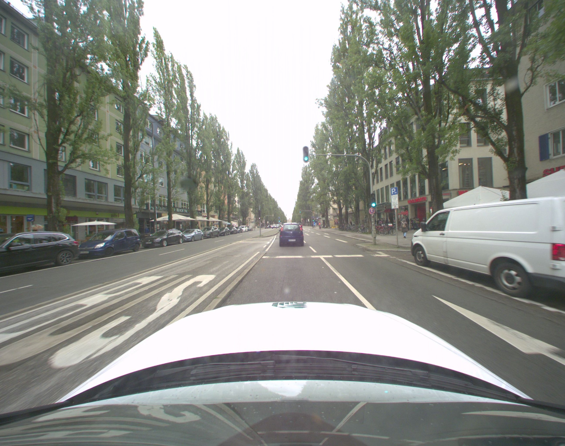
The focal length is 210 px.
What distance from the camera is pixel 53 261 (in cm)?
965

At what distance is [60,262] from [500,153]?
21007 millimetres

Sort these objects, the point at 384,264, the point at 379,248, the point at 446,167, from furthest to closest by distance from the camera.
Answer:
the point at 446,167
the point at 379,248
the point at 384,264

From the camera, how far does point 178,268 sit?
23.8ft

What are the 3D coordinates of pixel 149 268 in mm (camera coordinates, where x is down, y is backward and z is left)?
(1617, -7361, 4774)

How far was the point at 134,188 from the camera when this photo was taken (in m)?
21.5

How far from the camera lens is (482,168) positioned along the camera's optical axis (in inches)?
909

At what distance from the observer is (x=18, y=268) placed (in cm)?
837

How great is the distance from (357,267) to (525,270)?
3801mm

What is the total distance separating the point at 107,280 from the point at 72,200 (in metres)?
19.8

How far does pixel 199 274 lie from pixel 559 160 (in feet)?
68.3

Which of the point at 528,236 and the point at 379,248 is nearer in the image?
the point at 528,236

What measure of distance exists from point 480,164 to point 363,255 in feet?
77.7

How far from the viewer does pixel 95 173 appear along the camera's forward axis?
2415 cm

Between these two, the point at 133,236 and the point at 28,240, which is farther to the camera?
the point at 133,236

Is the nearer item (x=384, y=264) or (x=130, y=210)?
(x=384, y=264)

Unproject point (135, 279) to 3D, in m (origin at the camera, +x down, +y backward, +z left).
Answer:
(1.58, -5.84, 4.16)

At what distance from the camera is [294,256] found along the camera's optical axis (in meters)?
9.69

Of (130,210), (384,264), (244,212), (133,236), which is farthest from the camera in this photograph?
(244,212)

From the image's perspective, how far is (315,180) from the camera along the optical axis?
67.1m

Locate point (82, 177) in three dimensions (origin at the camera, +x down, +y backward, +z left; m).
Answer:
(-4.63, -22.46, 21.70)

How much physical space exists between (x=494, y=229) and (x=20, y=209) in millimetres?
29047

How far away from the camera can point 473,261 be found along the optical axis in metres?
5.13
